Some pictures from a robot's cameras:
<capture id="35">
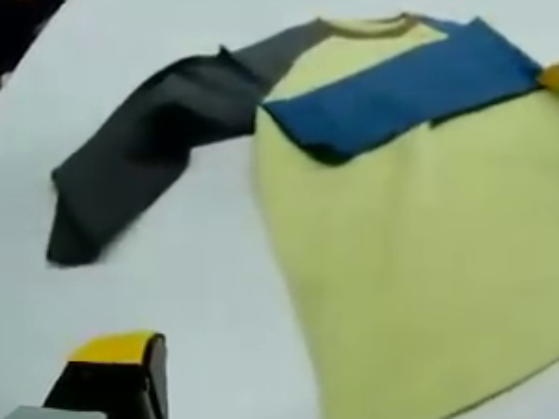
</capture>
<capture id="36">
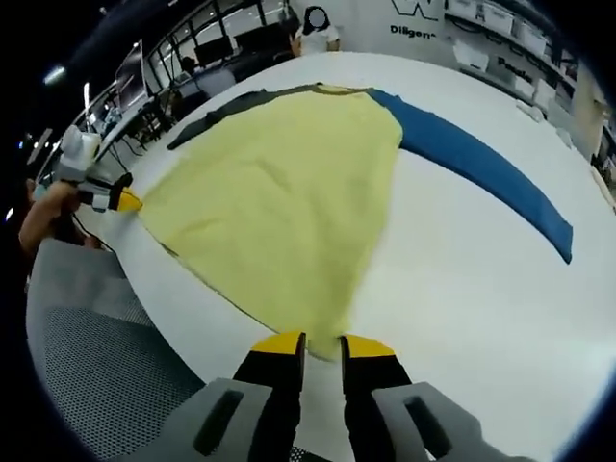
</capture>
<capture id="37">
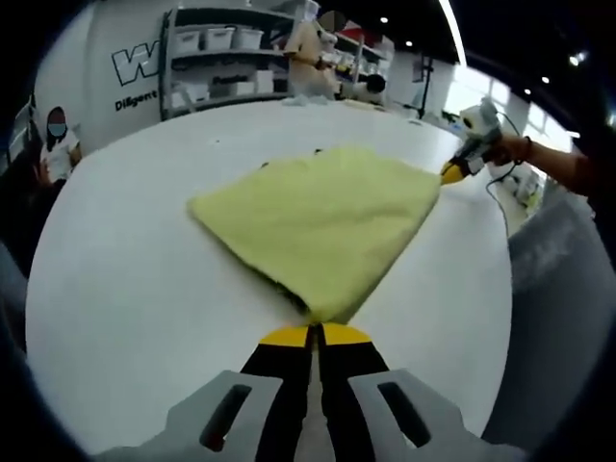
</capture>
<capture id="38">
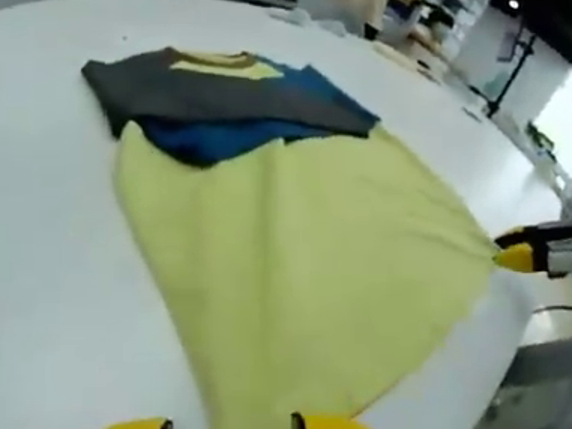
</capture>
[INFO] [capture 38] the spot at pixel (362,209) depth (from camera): 25.2 centimetres
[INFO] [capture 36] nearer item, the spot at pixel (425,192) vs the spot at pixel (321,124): The spot at pixel (425,192)
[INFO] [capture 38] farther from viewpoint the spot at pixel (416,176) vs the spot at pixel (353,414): The spot at pixel (416,176)
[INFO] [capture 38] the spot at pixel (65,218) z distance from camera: 14.7 centimetres
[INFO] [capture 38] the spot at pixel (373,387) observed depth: 14.7 centimetres
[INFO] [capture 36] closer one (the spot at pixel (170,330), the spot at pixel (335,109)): The spot at pixel (170,330)
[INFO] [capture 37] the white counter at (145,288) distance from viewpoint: 12.2 centimetres
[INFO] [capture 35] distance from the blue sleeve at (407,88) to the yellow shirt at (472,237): 16.5 centimetres
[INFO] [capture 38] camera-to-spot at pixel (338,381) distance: 14.2 centimetres
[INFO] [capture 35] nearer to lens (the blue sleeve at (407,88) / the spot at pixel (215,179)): The spot at pixel (215,179)
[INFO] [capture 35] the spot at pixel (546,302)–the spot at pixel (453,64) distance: 27.2 centimetres
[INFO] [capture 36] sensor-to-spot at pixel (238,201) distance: 19.6 centimetres
